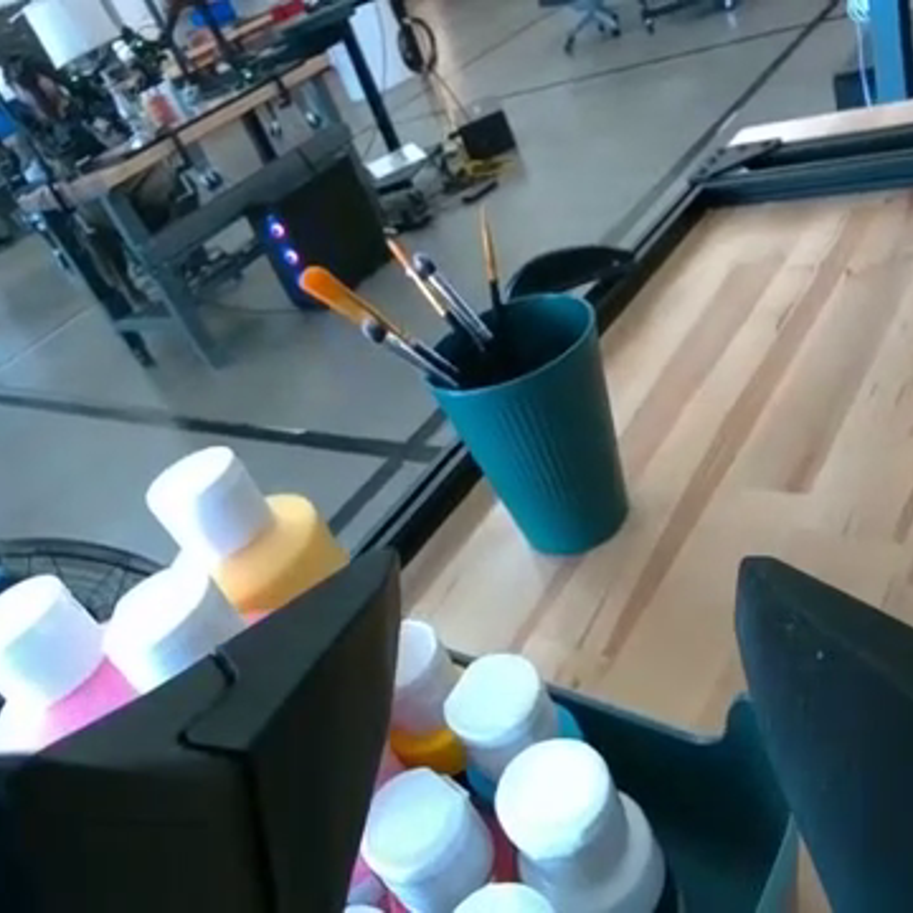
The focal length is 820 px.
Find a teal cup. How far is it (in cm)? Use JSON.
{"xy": [528, 407], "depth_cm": 34.1}
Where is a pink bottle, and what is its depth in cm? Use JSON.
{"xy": [31, 635], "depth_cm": 19.5}
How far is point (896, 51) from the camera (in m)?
1.411
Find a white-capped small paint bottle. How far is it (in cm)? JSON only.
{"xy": [574, 825], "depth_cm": 17.6}
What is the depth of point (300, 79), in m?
3.450
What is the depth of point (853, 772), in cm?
7.8
